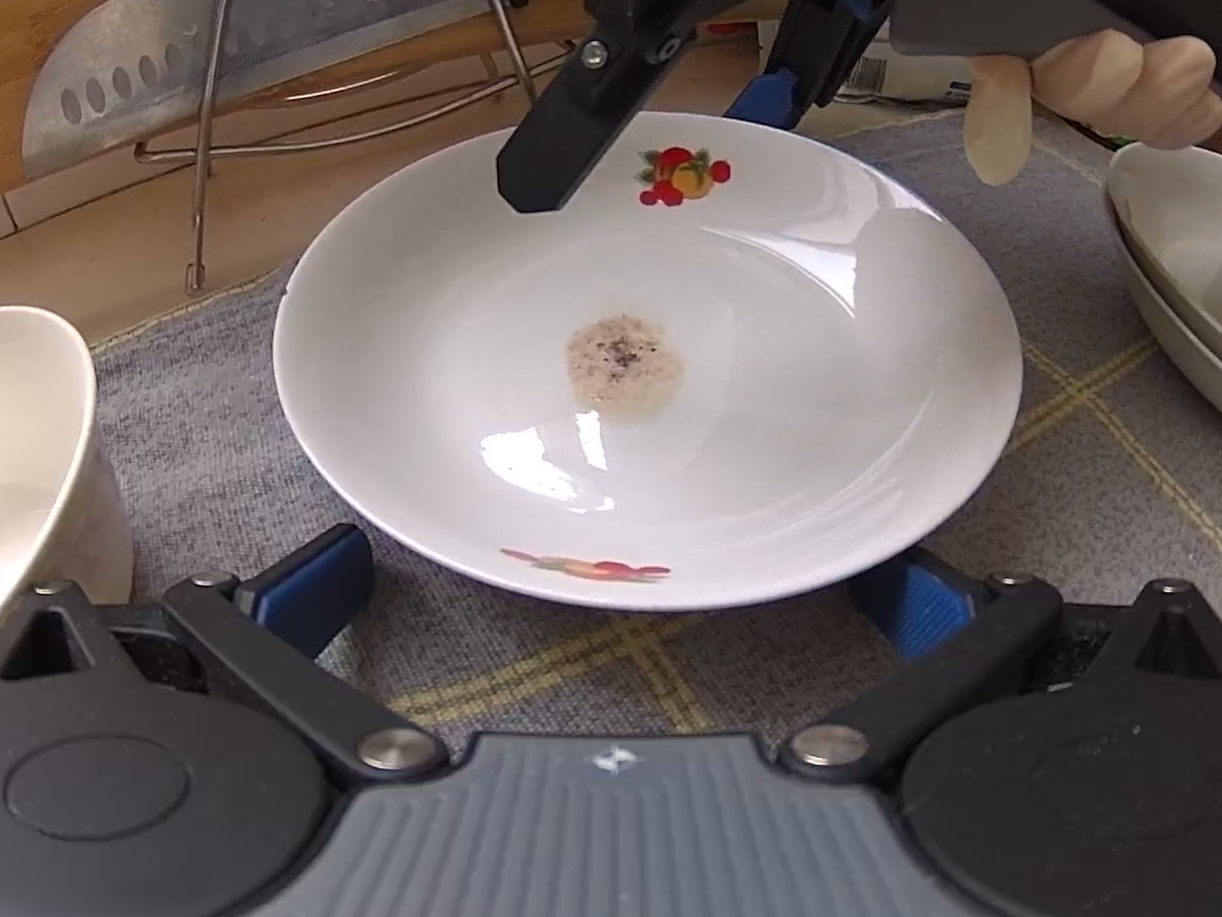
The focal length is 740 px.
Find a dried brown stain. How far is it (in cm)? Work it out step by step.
Pixel: (625, 363)
Edge pixels: (570, 382), (678, 355)
Size in the image = √((678 − 570)² + (382 − 355)²) = 111 px
Real size ≈ 2.9 cm
Depth = focal length × real size ÷ size in the image = 740 × 2.9 ÷ 111 = 19.3 cm
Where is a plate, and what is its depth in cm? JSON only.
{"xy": [721, 325], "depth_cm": 20.0}
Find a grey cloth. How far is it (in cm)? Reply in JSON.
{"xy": [1114, 563], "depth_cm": 14.4}
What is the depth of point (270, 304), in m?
0.213
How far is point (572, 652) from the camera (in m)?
0.136
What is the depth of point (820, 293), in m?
0.209
